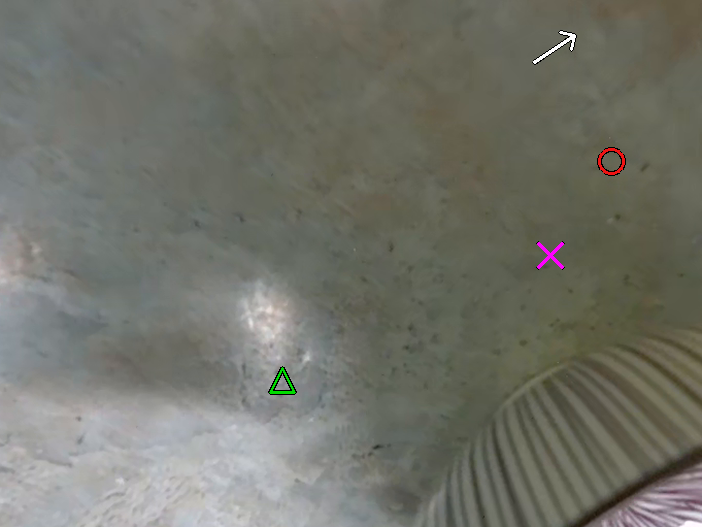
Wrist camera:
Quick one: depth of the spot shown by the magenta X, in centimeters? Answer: 12.0
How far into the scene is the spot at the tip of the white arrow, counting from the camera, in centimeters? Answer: 10.6
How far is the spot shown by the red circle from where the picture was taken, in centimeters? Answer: 11.5
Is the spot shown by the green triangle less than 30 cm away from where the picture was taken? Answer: yes
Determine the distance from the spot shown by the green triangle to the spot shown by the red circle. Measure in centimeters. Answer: 6.6
